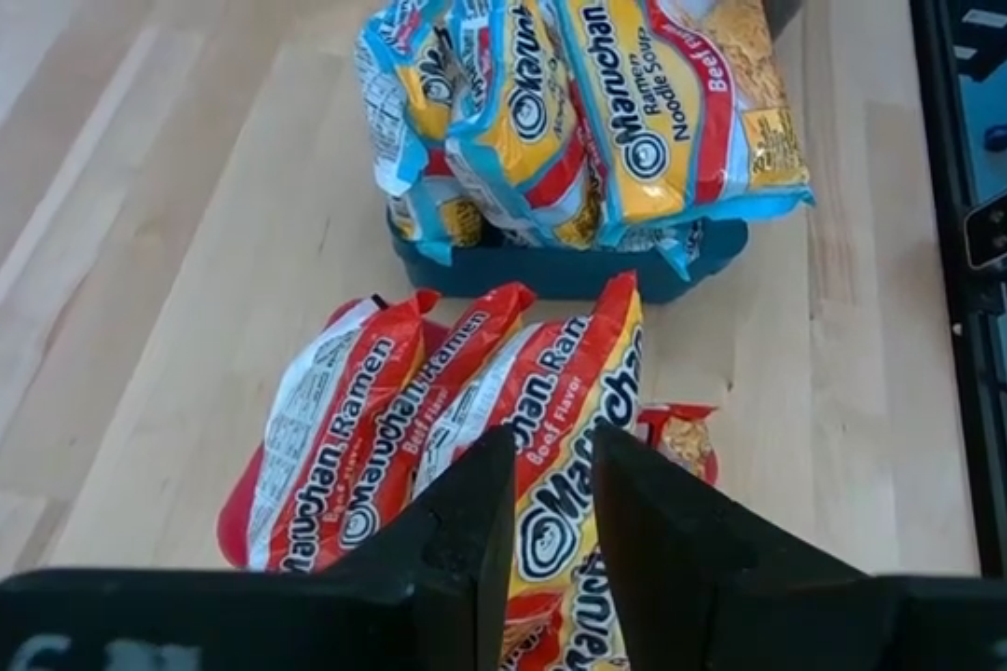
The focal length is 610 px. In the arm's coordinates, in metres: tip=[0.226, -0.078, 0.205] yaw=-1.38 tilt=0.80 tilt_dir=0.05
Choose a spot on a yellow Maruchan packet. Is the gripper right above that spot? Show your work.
Yellow Maruchan packet: at (668, 56)
Where the gripper would land: (455, 562)
Error right in the image ≈ 0.088 m
Error up in the image ≈ 0.221 m
Image right, in the arm's axes = (cos(yaw), sin(yaw)) = (cos(-1.38), sin(-1.38)) = (0.190, -0.982)
Image up, in the arm's axes = (-sin(yaw), cos(yaw)) = (0.982, 0.190)
Move = error right × image right + error up × image up = 0.088 × (0.190, -0.982) + 0.221 × (0.982, 0.190) = (0.234, -0.044) m
Target = tip + move = (0.226, -0.078) + (0.234, -0.044) = (0.460, -0.122) m
Length of the move = √(0.234² + (-0.044)²) = 0.238 m
Lined up (within 0.02 m)? 0.238 ≥ 0.02, so no
